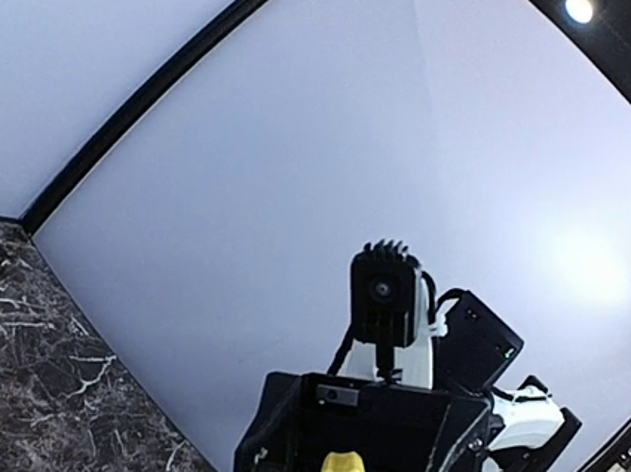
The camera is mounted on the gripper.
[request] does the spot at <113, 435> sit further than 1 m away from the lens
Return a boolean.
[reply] False
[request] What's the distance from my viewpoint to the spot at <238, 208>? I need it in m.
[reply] Approx. 0.841 m
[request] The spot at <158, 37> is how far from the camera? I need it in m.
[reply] Approx. 0.779 m
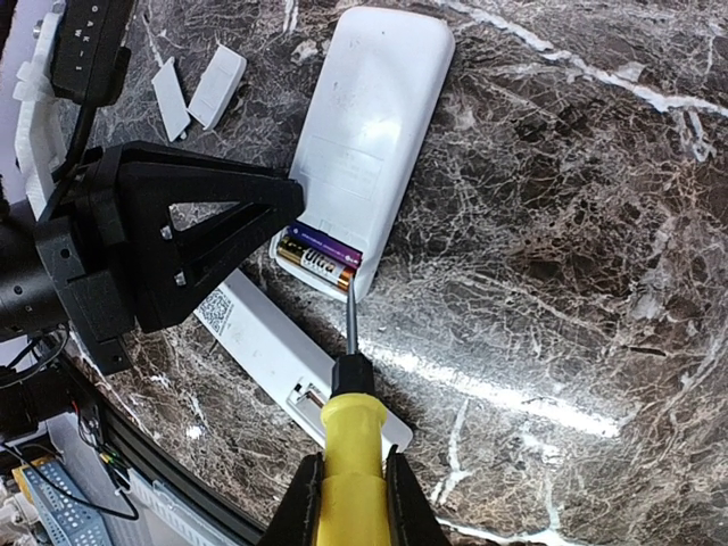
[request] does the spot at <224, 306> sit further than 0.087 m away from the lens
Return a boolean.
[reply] True
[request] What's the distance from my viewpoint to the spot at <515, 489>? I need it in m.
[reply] Approx. 0.164 m
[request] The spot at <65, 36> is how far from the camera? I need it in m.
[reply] Approx. 0.085 m
